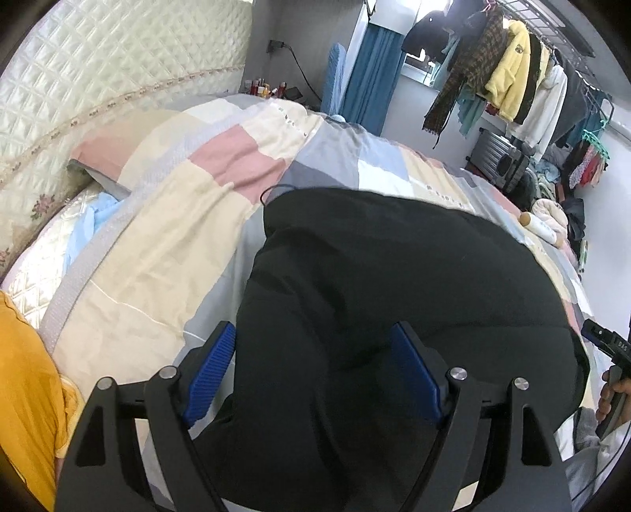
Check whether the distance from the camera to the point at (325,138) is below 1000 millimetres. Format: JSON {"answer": true}
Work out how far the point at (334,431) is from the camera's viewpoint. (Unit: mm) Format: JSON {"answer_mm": 94}
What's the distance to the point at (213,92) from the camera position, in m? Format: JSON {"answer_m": 0.684}
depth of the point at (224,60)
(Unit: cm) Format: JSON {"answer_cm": 63.2}
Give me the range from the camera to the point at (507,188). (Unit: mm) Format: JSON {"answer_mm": 1469}
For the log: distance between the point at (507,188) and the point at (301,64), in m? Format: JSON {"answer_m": 1.821}
